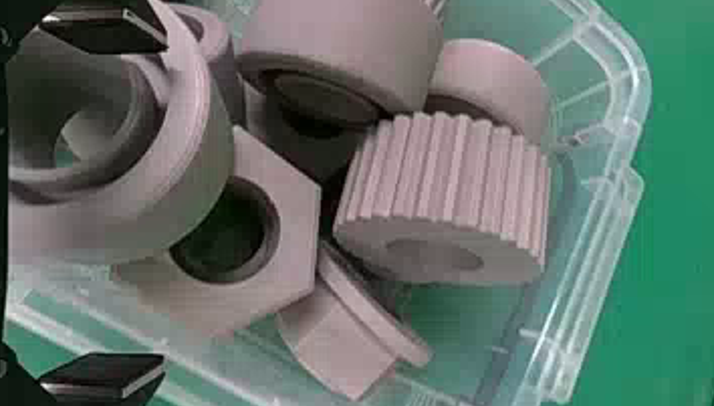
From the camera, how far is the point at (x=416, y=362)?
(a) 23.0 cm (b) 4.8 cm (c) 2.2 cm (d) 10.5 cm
(a)
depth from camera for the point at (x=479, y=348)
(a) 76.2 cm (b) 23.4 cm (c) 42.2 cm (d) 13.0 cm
(b)
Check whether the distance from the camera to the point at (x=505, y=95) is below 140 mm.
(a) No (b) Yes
(a)
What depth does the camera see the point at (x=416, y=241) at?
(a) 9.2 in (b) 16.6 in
(a)
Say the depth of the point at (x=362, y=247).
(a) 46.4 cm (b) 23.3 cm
(b)
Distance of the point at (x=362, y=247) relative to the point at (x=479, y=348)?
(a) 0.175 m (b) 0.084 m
(b)
